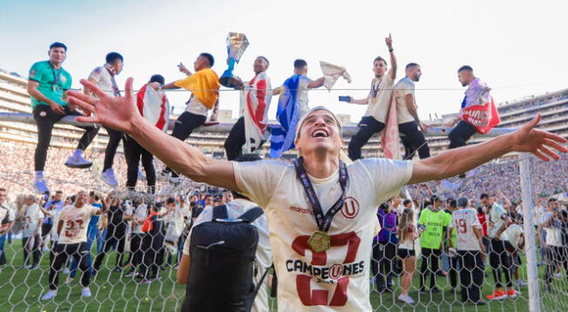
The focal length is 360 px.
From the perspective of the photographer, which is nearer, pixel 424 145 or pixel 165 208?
pixel 424 145

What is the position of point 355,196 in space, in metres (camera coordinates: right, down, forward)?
(0.34, 0.20, 1.77)

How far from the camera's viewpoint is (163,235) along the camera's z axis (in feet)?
23.6

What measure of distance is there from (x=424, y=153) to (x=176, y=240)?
5.76 m

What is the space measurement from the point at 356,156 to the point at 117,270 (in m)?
6.50

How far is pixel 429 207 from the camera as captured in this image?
24.1ft

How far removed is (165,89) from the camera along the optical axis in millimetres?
4812

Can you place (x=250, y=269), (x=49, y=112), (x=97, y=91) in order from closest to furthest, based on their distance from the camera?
1. (x=97, y=91)
2. (x=250, y=269)
3. (x=49, y=112)

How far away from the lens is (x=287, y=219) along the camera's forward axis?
174cm

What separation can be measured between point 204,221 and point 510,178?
563 centimetres

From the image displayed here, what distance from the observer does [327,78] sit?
4.55m

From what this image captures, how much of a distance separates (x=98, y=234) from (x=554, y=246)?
9.16 m

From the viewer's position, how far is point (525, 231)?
3994 mm

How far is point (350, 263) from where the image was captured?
1699mm

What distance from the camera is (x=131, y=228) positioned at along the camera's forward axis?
720 centimetres

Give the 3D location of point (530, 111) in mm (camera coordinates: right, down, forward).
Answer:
(47903, -8563, 70875)

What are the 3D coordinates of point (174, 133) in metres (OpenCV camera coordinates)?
(-1.43, -0.29, 4.75)

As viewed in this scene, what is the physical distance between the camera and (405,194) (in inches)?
171

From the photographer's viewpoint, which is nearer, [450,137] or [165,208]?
[450,137]

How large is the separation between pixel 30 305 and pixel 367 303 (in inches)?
235

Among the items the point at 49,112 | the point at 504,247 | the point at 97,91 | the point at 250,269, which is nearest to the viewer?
the point at 97,91

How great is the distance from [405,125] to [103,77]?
3940 mm

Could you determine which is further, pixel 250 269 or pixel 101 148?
pixel 101 148
